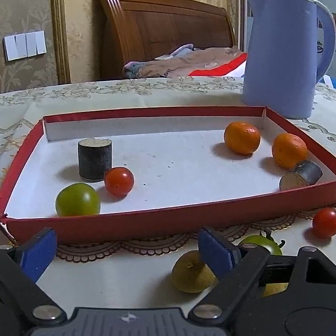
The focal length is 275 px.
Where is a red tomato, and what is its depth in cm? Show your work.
Position in the image: (119, 181)
Edge pixels: (119, 166), (119, 198)
Span in pixels = 198 - 166 = 32 px
Actual span ~ 2.7 cm
Depth = focal length * actual span / span in pixels = 275 * 2.7 / 32 = 23.2 cm
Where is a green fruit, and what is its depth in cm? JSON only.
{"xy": [77, 200], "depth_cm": 19.3}
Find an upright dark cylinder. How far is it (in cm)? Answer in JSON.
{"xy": [95, 159], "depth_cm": 25.9}
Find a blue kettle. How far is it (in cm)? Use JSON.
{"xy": [284, 58], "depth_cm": 38.9}
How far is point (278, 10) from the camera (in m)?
0.36
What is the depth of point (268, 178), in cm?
25.7
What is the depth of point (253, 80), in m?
0.45
